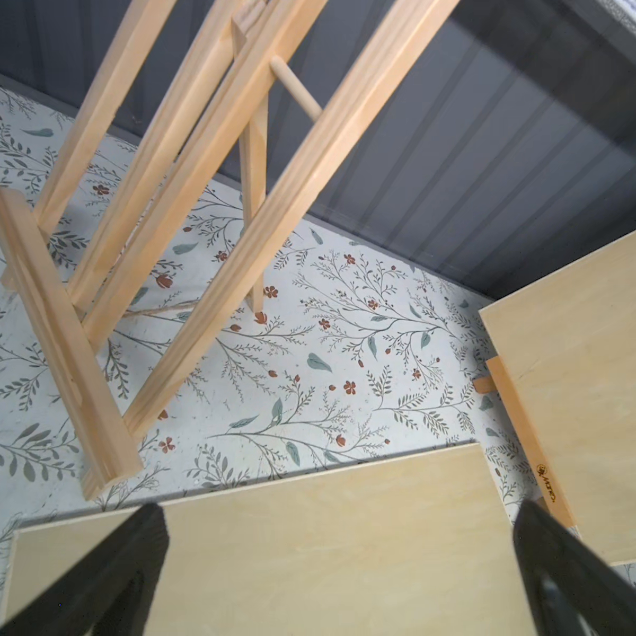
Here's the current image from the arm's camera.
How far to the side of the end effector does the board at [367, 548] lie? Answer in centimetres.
right by 2.8 centimetres
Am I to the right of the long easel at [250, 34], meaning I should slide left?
yep
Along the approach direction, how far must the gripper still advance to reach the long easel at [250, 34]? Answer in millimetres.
roughly 132 millimetres
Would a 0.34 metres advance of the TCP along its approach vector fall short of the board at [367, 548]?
nope
